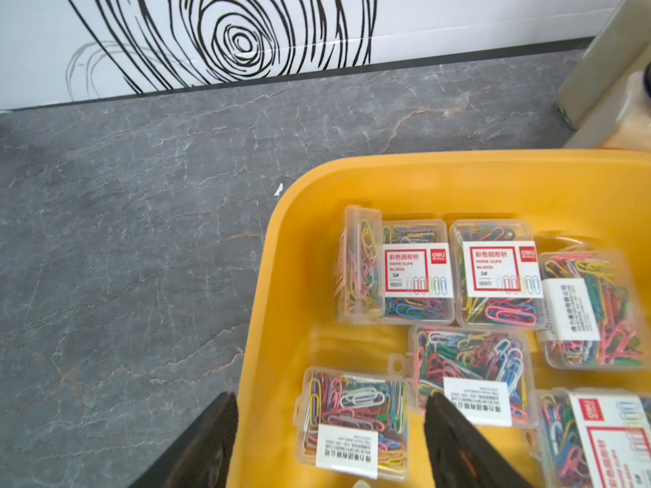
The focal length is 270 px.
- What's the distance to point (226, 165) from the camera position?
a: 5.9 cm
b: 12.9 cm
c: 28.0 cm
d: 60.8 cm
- c
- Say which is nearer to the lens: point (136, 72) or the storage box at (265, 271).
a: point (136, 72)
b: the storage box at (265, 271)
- b
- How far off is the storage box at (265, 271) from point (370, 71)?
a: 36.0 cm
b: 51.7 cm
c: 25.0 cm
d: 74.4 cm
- c
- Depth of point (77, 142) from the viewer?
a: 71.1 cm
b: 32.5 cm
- b
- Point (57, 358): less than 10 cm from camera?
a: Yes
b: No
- b
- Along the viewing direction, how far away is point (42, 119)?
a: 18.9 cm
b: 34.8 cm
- b
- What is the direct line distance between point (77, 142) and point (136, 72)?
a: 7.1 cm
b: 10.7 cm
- b
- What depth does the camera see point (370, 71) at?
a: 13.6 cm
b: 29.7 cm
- b
